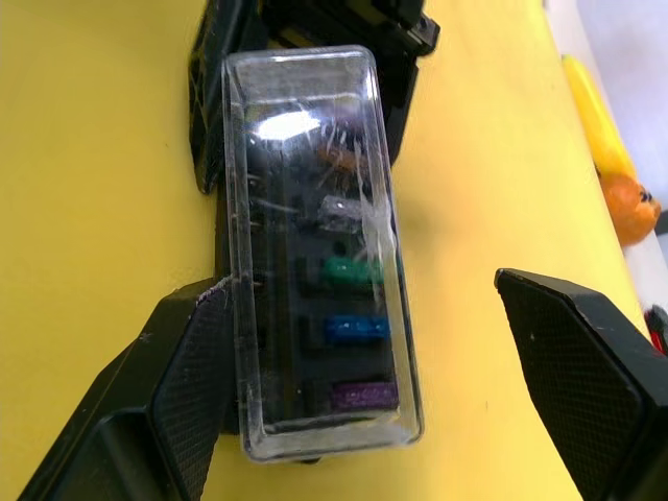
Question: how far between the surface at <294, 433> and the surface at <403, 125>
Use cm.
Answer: 11.6 cm.

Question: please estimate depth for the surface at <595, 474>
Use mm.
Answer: 67 mm.

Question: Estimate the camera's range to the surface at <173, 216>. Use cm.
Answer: 11.7 cm.

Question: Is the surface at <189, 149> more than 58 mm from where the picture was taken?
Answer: Yes.

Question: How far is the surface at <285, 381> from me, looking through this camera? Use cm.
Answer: 10.1 cm.

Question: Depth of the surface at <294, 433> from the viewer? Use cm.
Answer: 9.7 cm.

